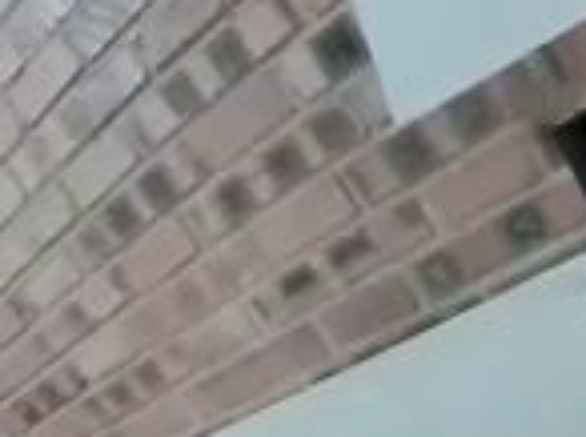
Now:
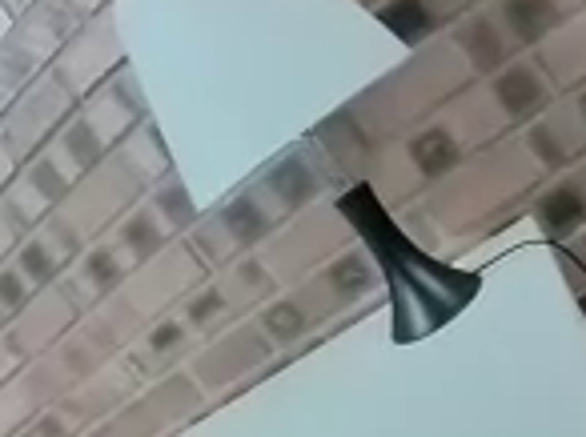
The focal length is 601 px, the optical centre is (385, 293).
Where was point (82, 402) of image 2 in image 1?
[190, 349]
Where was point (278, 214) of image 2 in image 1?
[451, 149]
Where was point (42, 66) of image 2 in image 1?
out of view
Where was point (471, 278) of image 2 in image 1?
out of view
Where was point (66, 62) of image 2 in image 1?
out of view
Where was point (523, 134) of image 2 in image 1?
out of view
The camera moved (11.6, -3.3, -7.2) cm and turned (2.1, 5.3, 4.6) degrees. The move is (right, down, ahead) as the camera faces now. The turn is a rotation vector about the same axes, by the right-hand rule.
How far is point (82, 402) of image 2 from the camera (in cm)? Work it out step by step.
Match in image 1: (190, 349)
Lens distortion: too large to triangulate
Depth ≈ 77.5 cm
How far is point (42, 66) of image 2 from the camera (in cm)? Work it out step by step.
Match in image 1: out of view, so can't triangulate
Depth ≈ 60.6 cm
